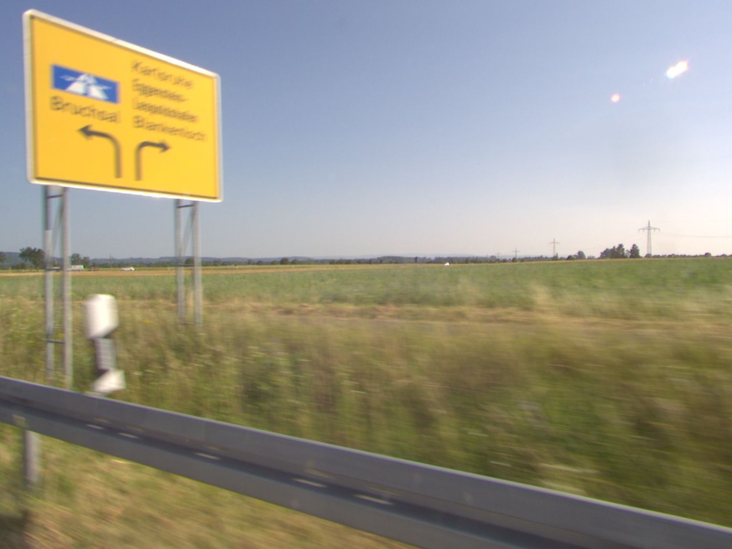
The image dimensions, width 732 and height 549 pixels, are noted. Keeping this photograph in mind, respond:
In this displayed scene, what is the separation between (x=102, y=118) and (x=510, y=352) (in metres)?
5.27

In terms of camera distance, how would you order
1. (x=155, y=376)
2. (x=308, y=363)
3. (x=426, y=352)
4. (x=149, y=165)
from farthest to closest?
(x=149, y=165)
(x=155, y=376)
(x=308, y=363)
(x=426, y=352)

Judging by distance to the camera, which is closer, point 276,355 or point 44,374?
point 276,355

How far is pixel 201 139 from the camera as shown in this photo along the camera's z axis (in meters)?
7.63

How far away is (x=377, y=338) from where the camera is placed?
236 inches

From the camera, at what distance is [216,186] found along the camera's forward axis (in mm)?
7807

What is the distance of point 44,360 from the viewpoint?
7983mm

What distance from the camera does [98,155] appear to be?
644cm

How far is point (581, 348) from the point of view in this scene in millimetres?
4859

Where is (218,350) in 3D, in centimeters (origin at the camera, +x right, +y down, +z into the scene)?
(-172, 86, 646)

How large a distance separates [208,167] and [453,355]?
4478mm

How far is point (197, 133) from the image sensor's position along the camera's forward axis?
24.8 ft

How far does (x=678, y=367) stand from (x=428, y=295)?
7.25 metres

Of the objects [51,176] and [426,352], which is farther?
[51,176]

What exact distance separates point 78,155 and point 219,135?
205cm

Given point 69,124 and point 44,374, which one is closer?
point 69,124

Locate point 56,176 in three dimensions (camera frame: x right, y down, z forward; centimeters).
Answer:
(-336, -102, 605)

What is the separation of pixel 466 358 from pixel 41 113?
514 cm

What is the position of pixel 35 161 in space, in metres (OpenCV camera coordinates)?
(-3.51, -1.16, 5.94)

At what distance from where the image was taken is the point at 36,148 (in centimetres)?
593

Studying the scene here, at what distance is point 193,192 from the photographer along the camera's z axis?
296 inches

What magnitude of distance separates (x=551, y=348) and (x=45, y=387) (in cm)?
633

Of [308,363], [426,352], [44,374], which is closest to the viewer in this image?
[426,352]
